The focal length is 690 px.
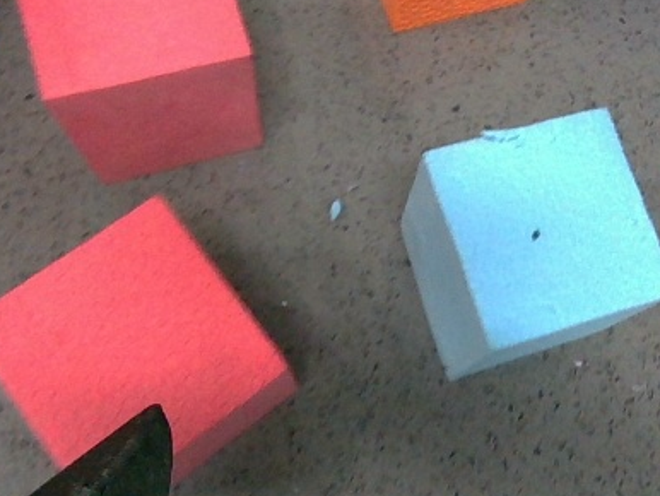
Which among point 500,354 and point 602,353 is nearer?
point 500,354

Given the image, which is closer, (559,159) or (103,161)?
(559,159)

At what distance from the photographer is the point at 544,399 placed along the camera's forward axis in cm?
23.3

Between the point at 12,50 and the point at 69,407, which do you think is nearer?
the point at 69,407

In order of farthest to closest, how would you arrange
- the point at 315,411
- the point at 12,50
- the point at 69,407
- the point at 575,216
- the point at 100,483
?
1. the point at 12,50
2. the point at 315,411
3. the point at 575,216
4. the point at 69,407
5. the point at 100,483

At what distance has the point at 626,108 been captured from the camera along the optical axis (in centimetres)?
27.7

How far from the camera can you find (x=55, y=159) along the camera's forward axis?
254 millimetres

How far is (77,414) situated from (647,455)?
0.187 meters

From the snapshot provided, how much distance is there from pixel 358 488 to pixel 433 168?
0.107m

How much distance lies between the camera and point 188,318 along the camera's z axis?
0.578 feet

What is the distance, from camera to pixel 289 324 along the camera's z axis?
9.33 inches

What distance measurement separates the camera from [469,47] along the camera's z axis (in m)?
0.281

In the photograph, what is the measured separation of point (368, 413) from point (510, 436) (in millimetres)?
50

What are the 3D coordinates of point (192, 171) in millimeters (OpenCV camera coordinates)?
(-49, -27, 254)

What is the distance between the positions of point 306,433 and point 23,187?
0.131 meters

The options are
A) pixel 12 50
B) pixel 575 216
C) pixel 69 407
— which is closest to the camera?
pixel 69 407

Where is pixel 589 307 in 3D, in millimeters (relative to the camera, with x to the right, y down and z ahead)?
(71, 16, 180)

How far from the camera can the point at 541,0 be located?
292 mm

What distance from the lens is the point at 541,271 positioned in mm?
184

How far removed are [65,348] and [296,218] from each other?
0.101 metres

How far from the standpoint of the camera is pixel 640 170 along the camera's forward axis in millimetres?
267

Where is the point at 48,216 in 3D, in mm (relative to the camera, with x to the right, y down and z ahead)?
(-97, -10, 246)
